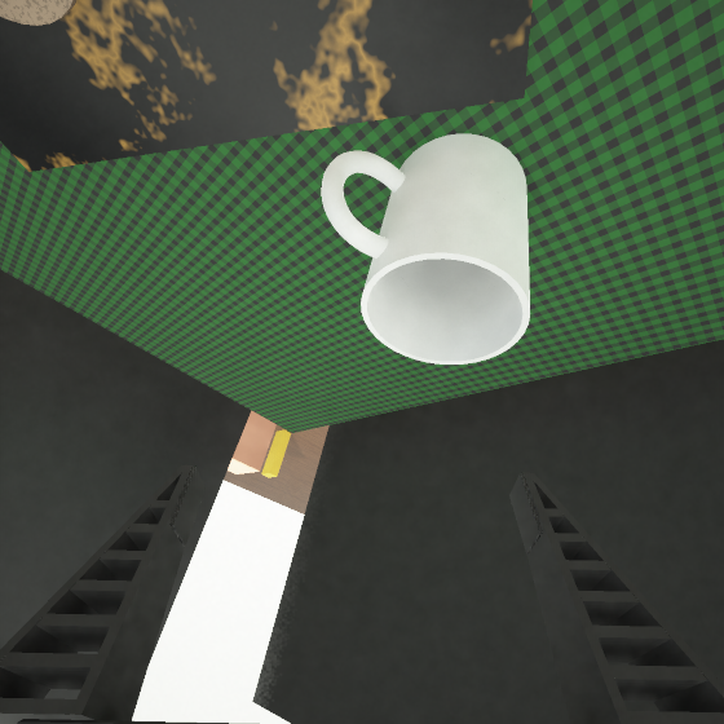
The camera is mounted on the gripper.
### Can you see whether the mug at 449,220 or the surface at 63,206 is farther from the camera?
The surface at 63,206

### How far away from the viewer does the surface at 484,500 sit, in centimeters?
41.7 cm

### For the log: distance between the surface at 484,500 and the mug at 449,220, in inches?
13.2 in

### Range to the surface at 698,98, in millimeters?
173 mm

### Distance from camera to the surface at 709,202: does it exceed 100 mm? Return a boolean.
True

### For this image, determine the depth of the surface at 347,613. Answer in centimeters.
45.7 cm

